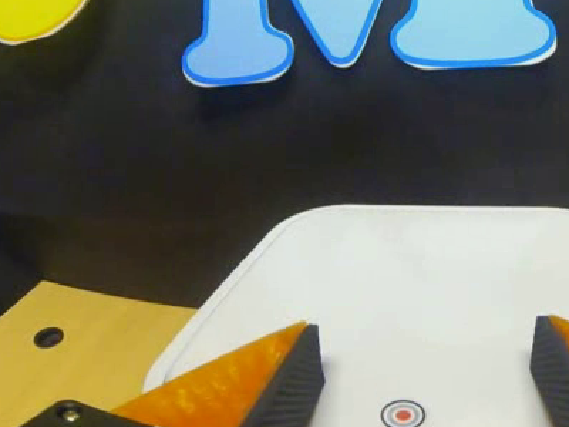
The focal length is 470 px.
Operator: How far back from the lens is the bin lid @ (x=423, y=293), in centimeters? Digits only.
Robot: 22.0
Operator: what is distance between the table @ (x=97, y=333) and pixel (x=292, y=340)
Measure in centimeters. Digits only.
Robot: 62.2
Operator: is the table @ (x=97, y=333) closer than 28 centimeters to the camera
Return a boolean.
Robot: false
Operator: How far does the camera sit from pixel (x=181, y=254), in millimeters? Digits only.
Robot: 620
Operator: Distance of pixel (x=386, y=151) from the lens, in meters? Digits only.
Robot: 0.453
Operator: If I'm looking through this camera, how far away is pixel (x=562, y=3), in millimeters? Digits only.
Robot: 325
